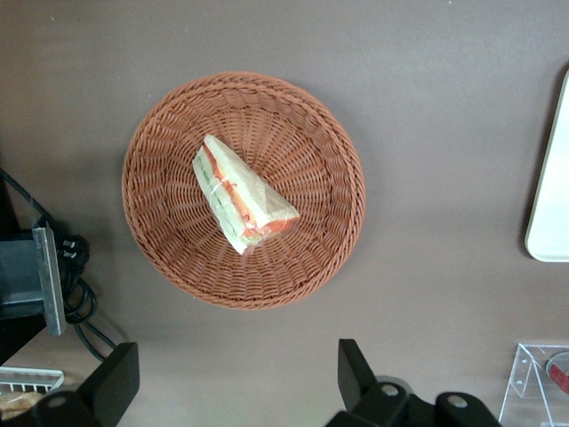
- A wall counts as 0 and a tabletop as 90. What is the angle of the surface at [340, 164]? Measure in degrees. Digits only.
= 26
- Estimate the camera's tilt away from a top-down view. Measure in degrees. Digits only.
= 18
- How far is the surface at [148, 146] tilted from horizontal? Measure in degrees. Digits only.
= 61
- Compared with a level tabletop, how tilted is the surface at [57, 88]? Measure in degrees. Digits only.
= 0
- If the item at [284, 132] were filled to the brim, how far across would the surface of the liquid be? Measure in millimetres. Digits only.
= 275
